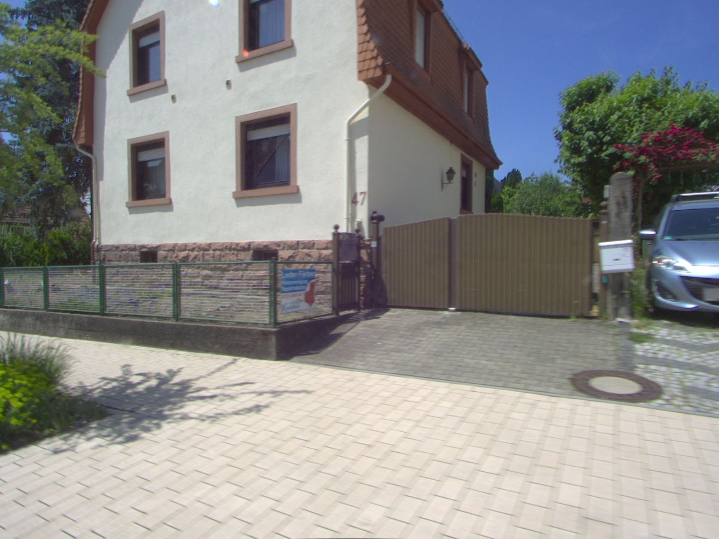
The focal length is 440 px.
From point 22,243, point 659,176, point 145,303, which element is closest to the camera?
point 145,303

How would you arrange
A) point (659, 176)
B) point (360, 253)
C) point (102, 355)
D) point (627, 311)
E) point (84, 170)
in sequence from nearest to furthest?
point (627, 311) < point (102, 355) < point (360, 253) < point (659, 176) < point (84, 170)

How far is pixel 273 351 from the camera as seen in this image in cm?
586

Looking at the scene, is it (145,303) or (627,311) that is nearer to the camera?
(627,311)

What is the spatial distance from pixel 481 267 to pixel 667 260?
2.47 m

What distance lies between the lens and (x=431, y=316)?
283 inches

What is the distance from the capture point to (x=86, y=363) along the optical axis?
20.2 feet

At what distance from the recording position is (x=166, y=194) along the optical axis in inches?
442

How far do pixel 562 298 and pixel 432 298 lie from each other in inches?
79.8

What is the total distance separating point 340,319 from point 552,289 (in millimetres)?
3301

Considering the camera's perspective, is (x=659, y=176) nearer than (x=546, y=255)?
No

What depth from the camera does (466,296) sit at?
24.1ft

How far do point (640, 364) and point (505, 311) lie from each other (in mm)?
2344

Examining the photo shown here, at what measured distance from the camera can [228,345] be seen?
628cm

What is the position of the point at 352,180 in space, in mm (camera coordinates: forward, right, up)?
(8294, -131, 1605)

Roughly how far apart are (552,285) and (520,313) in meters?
0.72

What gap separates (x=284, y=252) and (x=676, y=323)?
664 cm

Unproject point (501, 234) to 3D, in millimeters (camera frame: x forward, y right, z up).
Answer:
(7060, 2248, 536)

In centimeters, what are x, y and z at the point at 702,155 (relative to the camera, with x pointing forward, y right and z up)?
(1175, 889, 284)

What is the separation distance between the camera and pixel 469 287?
287 inches

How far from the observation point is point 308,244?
8.78m

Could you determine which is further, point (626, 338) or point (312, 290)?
point (312, 290)

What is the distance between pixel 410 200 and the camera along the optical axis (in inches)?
390
